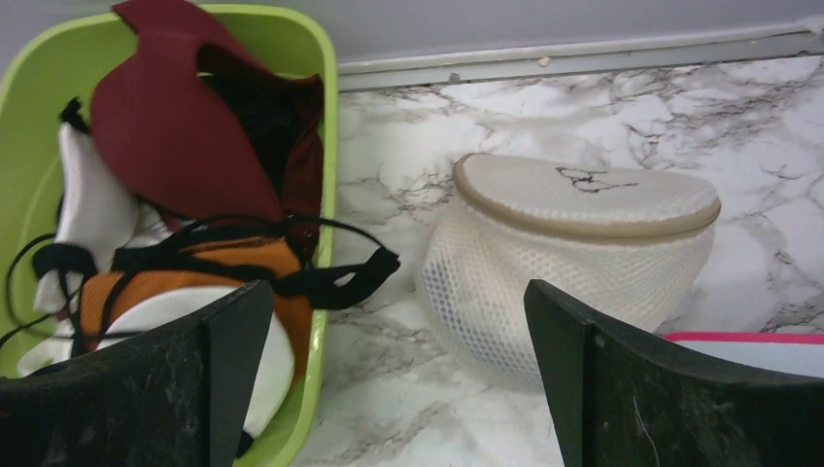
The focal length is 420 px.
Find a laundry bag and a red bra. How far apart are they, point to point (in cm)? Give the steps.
Laundry bag: pixel (596, 229), depth: about 21.2 cm
Red bra: pixel (176, 150), depth: about 26.6 cm
Offset in the image plane: about 24.9 cm
Depth offset = 26.6 - 21.2 = 5.4 cm
Total distance = sqrt(offset in the image plane^2 + depth offset^2) = sqrt(24.9^2 + 5.4^2) = 25.5 cm
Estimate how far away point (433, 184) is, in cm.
36.8
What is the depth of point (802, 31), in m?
0.375
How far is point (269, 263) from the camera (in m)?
0.263
